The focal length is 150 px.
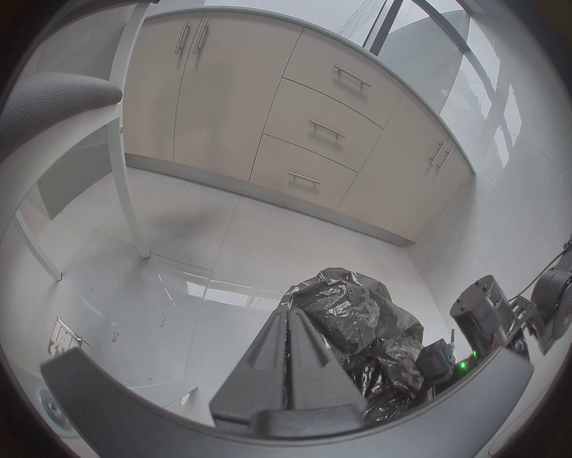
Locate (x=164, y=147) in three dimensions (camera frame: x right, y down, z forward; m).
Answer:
(-0.541, -0.369, 0.529)

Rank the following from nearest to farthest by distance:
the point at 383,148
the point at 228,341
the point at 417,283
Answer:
the point at 228,341 → the point at 383,148 → the point at 417,283

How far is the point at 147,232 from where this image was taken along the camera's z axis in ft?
1.374

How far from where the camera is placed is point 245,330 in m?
0.346

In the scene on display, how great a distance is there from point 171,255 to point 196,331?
0.243 metres

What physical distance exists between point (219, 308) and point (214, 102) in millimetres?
694

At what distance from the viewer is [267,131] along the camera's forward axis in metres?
0.534

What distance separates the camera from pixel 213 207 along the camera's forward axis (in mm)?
637

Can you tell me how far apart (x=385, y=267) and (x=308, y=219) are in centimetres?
52.7

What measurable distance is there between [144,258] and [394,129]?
1031 millimetres

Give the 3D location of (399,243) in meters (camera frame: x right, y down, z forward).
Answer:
(0.885, 0.104, 1.033)

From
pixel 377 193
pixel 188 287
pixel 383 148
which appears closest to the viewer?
pixel 188 287

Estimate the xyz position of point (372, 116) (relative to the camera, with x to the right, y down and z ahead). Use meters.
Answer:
(0.344, -0.449, 0.477)

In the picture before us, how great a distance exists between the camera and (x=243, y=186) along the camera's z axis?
73.4 cm

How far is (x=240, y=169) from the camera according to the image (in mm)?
632

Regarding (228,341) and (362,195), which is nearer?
(228,341)

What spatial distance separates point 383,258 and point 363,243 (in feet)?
0.518

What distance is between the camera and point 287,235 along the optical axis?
0.679 m

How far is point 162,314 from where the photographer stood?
287mm

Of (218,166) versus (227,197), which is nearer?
(218,166)

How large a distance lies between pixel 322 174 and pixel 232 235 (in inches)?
17.94

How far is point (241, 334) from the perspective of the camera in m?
0.334

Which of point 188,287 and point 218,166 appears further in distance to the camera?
point 218,166
